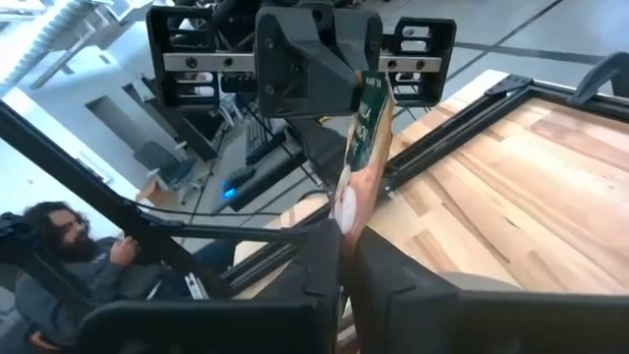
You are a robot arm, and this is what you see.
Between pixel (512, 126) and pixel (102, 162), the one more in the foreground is pixel (512, 126).
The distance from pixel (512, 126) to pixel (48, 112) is 19 ft.
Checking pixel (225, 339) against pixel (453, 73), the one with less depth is pixel (225, 339).
